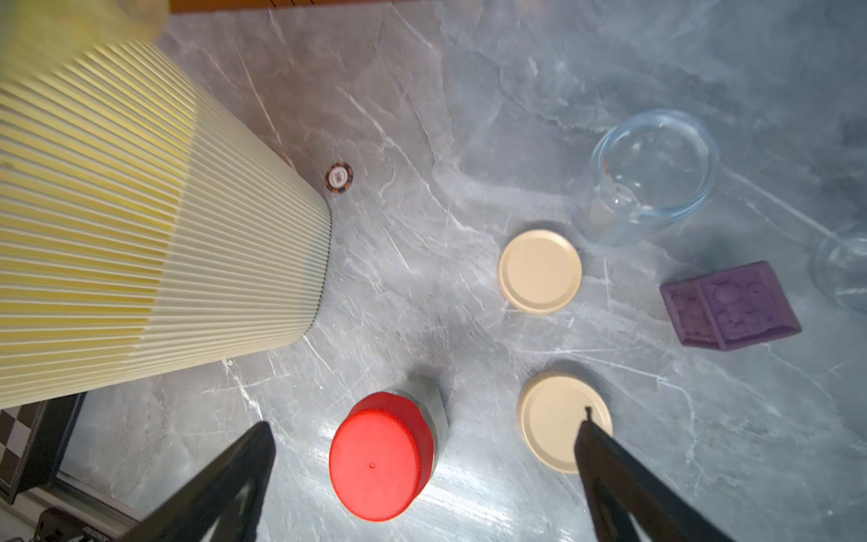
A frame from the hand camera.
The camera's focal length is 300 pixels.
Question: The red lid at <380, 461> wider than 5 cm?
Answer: yep

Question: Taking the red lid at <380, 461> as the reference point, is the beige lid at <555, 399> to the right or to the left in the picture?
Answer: right

